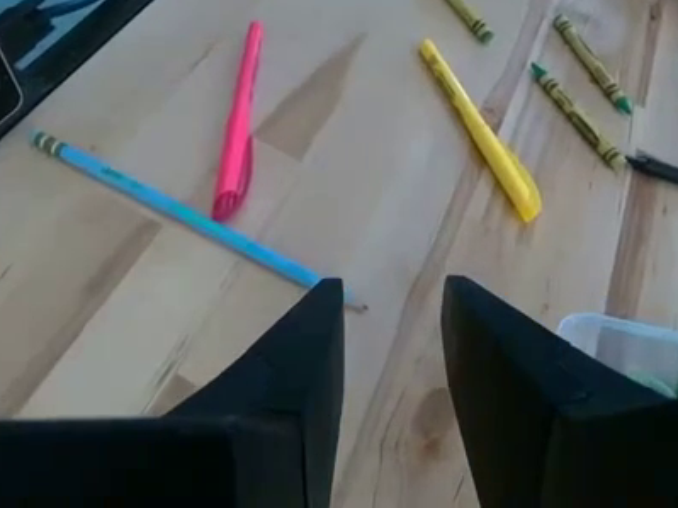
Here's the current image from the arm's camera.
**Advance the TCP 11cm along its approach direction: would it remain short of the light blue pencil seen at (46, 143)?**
yes

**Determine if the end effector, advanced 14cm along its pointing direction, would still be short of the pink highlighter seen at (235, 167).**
yes

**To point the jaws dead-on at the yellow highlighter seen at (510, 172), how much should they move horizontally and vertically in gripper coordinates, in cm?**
right: 8.9cm and down: 3.6cm

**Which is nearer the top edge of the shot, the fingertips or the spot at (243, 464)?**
the fingertips

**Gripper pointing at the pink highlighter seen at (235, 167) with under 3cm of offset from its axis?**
no

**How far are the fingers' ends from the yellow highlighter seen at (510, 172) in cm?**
23.0cm

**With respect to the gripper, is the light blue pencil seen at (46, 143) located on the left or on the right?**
left

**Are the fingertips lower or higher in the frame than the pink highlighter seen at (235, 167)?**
lower

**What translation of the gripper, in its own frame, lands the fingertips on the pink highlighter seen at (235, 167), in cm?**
left: 6.3cm, down: 2.4cm and forward: 17.6cm

